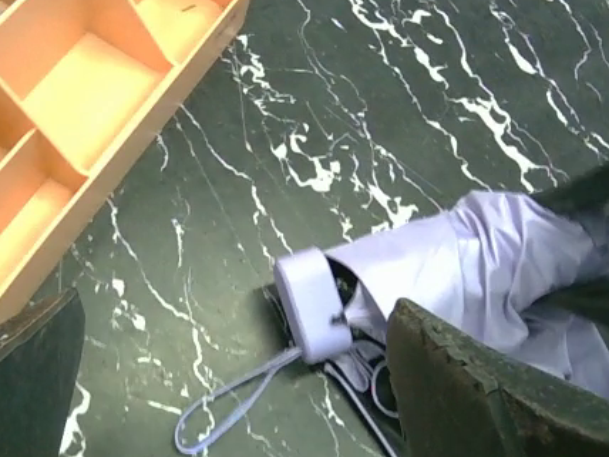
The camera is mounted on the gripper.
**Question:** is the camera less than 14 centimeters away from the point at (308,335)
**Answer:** nope

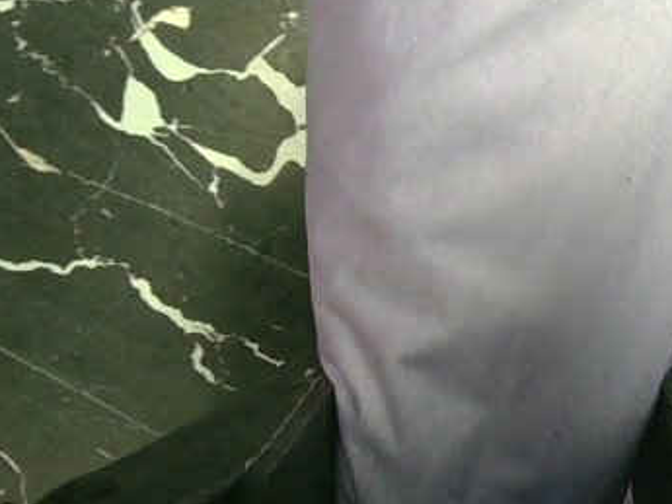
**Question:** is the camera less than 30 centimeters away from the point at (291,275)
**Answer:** yep

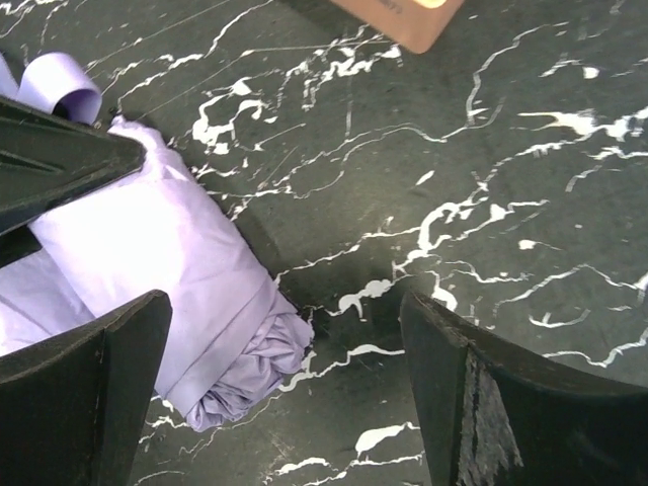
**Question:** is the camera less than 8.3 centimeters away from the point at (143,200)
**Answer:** nope

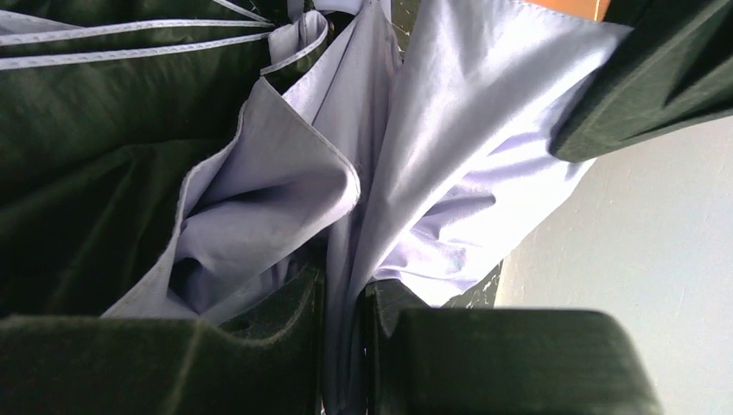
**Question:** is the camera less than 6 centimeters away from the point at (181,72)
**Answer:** nope

